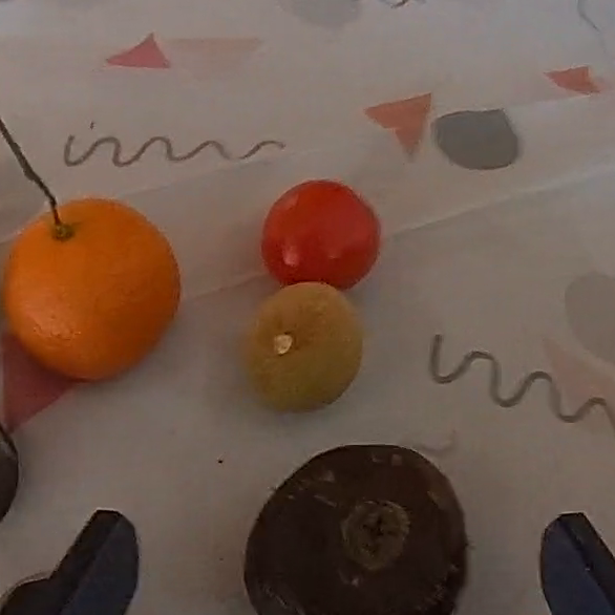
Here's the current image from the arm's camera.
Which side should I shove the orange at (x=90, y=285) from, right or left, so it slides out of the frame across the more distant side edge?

left

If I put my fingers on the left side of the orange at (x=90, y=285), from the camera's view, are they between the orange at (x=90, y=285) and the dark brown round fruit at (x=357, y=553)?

no

